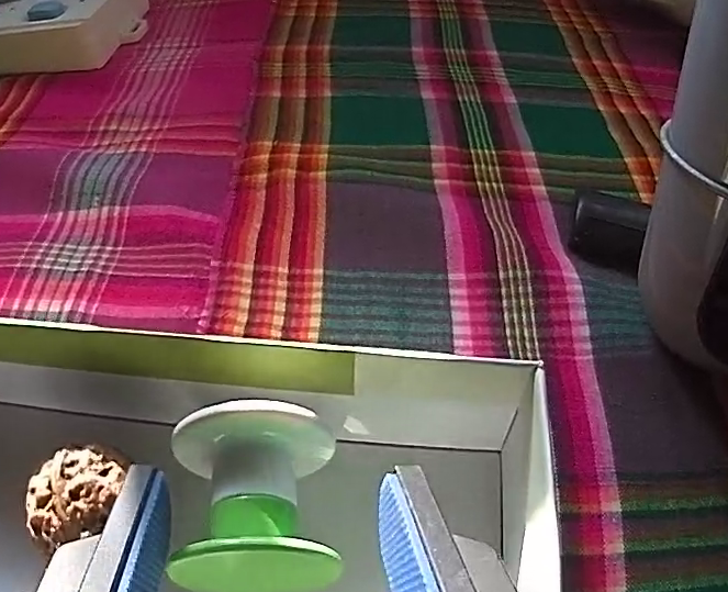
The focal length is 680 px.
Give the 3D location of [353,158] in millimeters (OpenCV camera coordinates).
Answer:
(-3, -47, 228)

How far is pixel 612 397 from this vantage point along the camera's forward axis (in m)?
0.166

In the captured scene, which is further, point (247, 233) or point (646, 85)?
point (646, 85)

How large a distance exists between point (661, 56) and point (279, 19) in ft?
0.612

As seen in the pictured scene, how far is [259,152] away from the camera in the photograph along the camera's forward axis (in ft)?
0.759

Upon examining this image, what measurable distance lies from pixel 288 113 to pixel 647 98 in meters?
0.154

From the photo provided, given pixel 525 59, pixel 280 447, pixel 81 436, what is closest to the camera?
pixel 280 447

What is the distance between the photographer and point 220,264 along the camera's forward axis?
0.193 metres

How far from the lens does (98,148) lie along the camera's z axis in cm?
23.4

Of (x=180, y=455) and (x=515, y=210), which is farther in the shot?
(x=515, y=210)

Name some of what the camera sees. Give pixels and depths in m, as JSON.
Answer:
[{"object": "green-and-white spool", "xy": [253, 495], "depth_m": 0.117}]

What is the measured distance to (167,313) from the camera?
0.590ft

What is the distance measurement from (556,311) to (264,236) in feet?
0.290

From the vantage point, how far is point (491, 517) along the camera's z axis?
0.462 feet

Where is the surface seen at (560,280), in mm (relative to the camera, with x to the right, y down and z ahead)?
(57, -5, 189)

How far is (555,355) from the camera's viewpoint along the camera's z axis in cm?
17.6

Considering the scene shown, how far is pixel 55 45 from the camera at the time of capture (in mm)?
267

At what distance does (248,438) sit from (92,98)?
19.7cm
